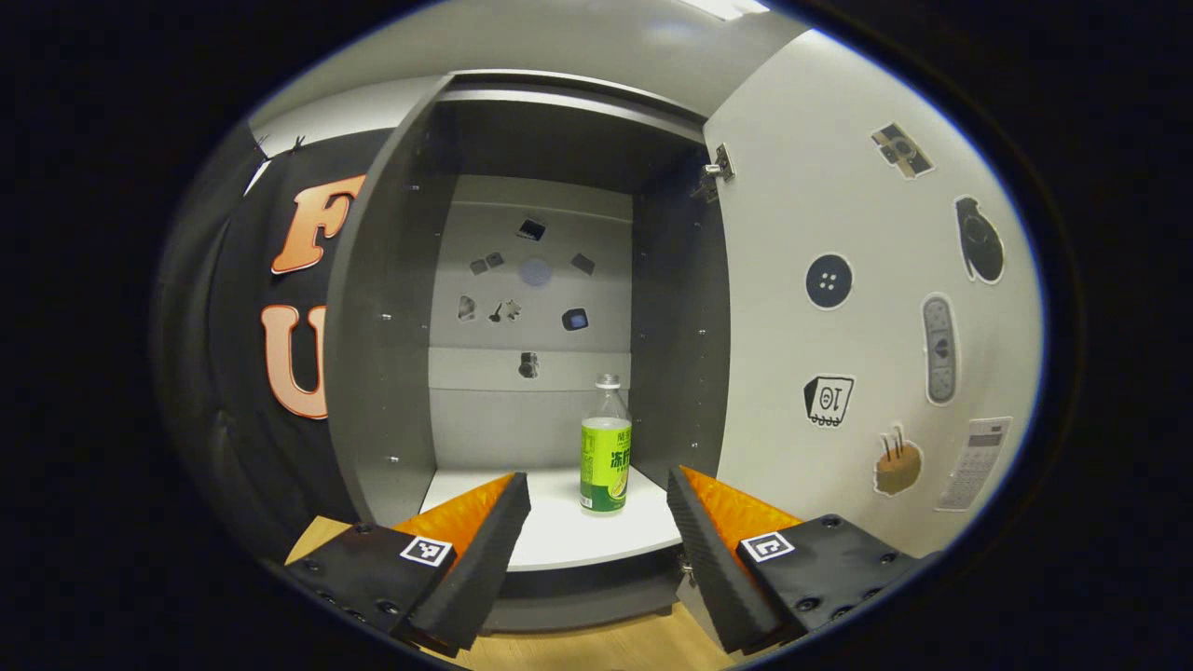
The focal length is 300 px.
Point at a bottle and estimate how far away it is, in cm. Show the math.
Pixel: (605, 448)
Opposite edges: (580, 442), (630, 443)
Apparent size = √((630 − 580)² + (443 − 442)²) = 50 px
Actual size ≈ 5.9 cm
Distance = focal length × actual size ÷ apparent size = 300 × 5.9 ÷ 50 = 35.4 cm
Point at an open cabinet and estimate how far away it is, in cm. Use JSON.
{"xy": [391, 308], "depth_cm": 26.9}
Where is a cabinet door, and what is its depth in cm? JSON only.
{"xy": [839, 308], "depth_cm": 17.5}
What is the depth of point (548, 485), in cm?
41.9
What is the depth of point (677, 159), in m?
0.388
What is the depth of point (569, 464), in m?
0.506
